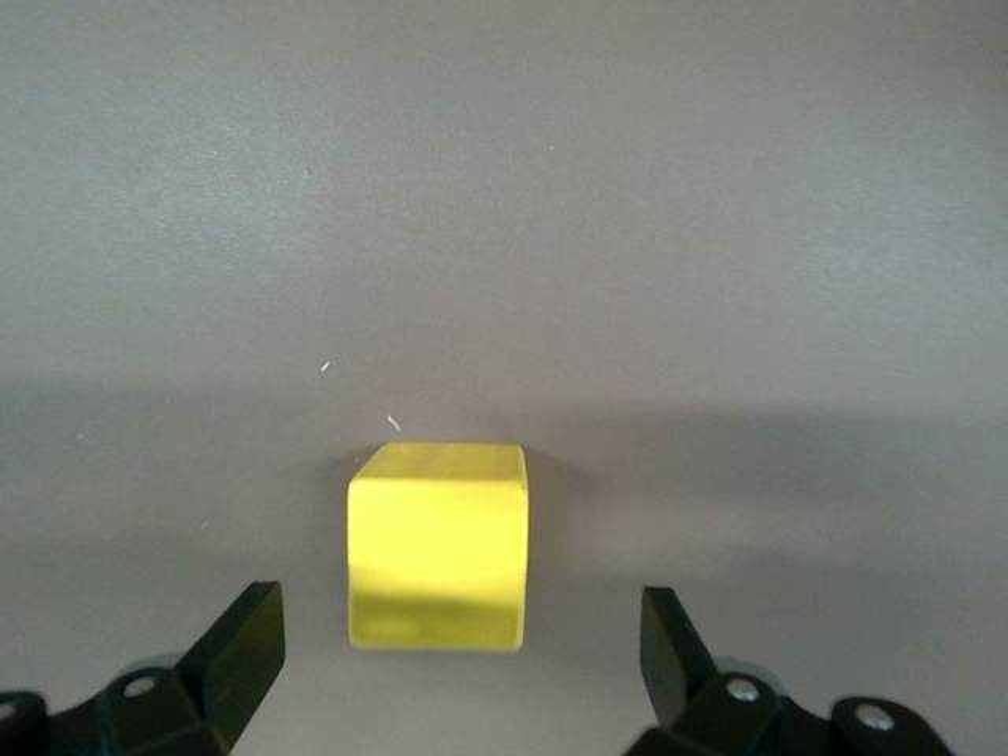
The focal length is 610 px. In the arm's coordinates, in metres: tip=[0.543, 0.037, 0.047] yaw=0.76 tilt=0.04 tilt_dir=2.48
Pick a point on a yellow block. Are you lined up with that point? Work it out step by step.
Yellow block: at (437, 544)
Going straight down, the gripper lands at: (468, 598)
Error right in the picture ≈ -0.009 m
Error up in the picture ≈ 0.015 m
Picture right, in the arm's axes = (cos(yaw), sin(yaw)) = (cos(0.76), sin(0.76)) = (0.725, 0.689)
Picture up, in the arm's axes = (-sin(yaw), cos(yaw)) = (-0.689, 0.725)
Move = error right · picture right + error up · picture up = -0.009 · (0.725, 0.689) + 0.015 · (-0.689, 0.725) = (-0.017, 0.005) m
New position = tip + move = (0.543, 0.037) + (-0.017, 0.005) = (0.526, 0.042) m
Distance to move = √((-0.017)² + 0.005²) = 0.018 m
Lined up (within 0.02 m)? 0.018 < 0.02, so yes
